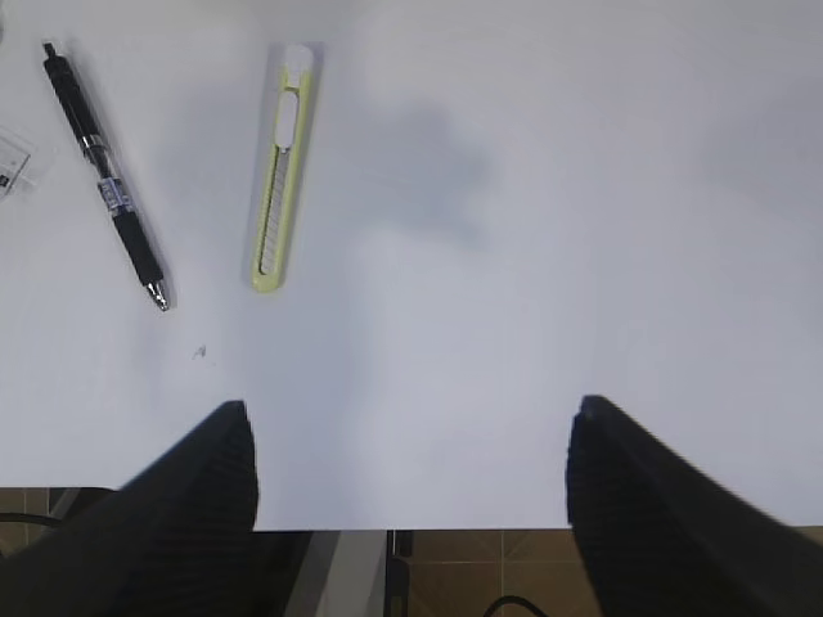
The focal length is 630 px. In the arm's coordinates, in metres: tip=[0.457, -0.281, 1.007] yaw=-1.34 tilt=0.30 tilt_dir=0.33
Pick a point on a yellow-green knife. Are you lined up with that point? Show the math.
Yellow-green knife: at (280, 165)
Where the gripper would land: (412, 279)
Error right in the image ≈ -0.068 m
Error up in the image ≈ 0.059 m
Image right, in the arm's axes = (cos(yaw), sin(yaw)) = (cos(-1.34), sin(-1.34)) = (0.229, -0.973)
Image up, in the arm's axes = (-sin(yaw), cos(yaw)) = (0.973, 0.229)
Move = error right × image right + error up × image up = -0.068 × (0.229, -0.973) + 0.059 × (0.973, 0.229) = (0.042, 0.080) m
New position = tip + move = (0.457, -0.281) + (0.042, 0.080) = (0.499, -0.201) m
Length of the move = √(0.042² + 0.080²) = 0.090 m
Lined up (within 0.02 m)? 0.090 ≥ 0.02, so no
